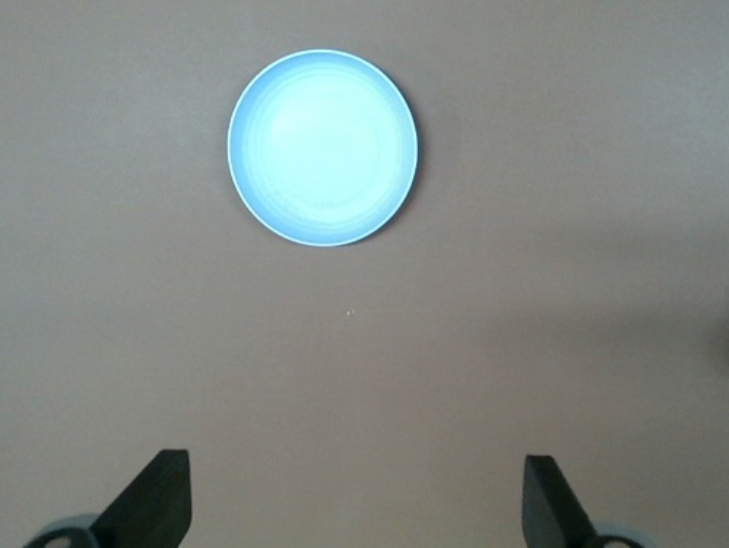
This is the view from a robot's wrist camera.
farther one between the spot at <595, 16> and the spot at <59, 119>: the spot at <59, 119>
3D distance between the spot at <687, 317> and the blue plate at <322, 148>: 432 millimeters
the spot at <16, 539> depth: 756 millimeters
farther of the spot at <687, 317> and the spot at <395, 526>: the spot at <395, 526>
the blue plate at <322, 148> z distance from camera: 606 millimeters
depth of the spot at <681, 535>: 632 millimeters
